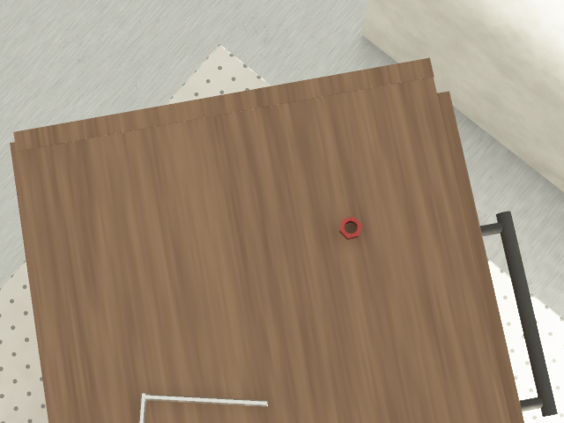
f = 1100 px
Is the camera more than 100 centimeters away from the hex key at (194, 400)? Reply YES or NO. NO
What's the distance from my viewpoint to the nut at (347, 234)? 70.8 centimeters
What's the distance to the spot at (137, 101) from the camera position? 180.6 centimeters
